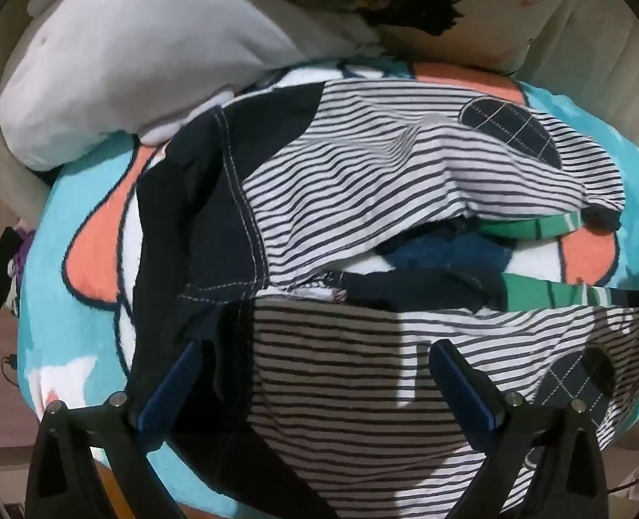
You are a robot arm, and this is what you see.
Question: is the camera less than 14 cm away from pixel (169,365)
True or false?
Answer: True.

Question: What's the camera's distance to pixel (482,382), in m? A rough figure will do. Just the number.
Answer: 0.07

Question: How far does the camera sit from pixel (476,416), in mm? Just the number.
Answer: 61

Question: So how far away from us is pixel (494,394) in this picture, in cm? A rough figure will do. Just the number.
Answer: 6

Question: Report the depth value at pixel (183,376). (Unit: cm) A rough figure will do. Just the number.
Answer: 8

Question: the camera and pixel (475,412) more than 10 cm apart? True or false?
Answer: False.

